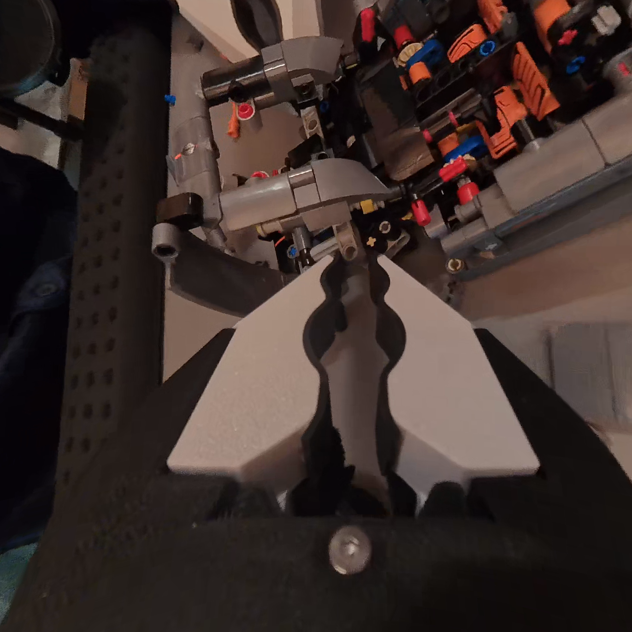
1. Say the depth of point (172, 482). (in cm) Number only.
6.6
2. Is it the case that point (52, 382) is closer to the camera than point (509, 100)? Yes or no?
no
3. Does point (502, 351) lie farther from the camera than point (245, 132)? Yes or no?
no
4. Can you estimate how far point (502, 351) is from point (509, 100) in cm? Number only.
8.1
